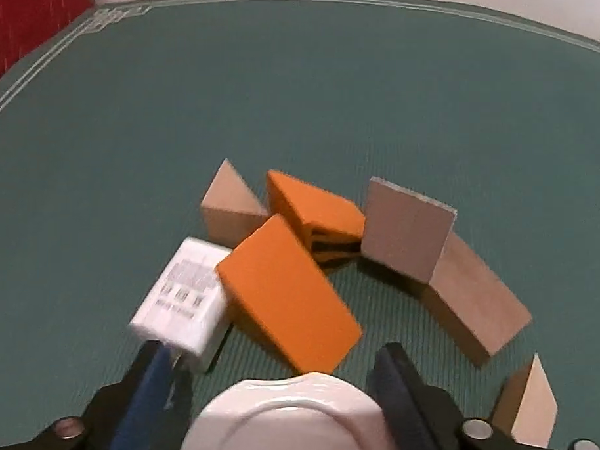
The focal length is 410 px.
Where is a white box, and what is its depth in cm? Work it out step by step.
Position in the image: (180, 305)
Edge pixels: (158, 277), (228, 320)
Size in the image = √((228 - 158)² + (320 - 277)²) = 82 px
Physical size ≈ 3.0 cm
Distance from the camera = focal length × physical size / size in the image = 410 × 3.0 / 82 = 15.0 cm
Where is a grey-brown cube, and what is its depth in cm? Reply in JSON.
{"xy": [406, 230], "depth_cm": 13.3}
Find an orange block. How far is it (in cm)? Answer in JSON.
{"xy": [288, 300], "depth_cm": 13.4}
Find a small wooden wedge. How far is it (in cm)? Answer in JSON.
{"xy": [530, 402], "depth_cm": 10.4}
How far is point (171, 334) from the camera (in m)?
0.131
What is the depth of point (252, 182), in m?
0.205
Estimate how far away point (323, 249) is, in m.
0.150
